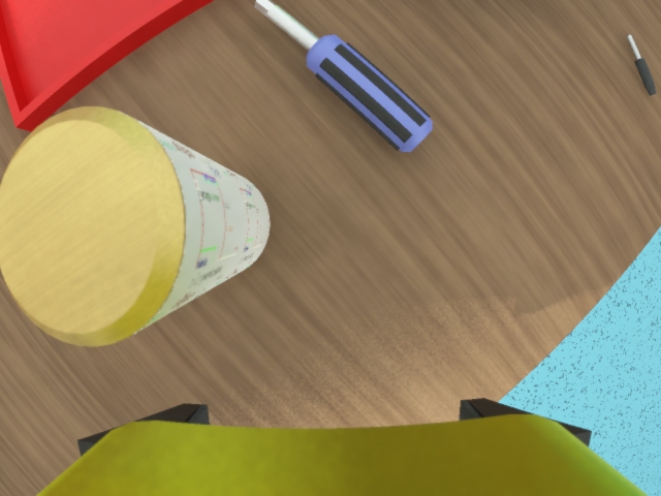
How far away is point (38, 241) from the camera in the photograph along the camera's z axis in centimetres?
7.4

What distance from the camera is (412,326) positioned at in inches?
8.33

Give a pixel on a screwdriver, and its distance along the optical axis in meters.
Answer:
(356, 83), 0.182 meters

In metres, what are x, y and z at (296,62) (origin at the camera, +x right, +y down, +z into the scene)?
(-0.018, -0.097, 0.203)

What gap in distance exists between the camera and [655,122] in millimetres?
206

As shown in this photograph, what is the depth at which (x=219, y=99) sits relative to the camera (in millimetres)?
204

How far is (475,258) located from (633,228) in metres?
0.113

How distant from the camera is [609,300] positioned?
107.4 cm

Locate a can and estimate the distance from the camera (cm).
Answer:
(118,225), 7.4 cm

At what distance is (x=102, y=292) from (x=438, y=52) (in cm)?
20.2

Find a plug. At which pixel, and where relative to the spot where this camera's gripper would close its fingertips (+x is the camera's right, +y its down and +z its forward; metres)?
[642,68], offset (0.201, -0.181, 0.052)

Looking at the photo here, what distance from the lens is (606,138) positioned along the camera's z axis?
20.6 centimetres

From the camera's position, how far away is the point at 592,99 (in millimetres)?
205

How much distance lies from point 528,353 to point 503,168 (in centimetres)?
10.5

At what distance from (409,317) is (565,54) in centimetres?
18.3

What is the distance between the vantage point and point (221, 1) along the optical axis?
0.656 feet

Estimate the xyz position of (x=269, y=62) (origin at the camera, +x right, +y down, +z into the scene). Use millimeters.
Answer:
(-33, -98, 203)
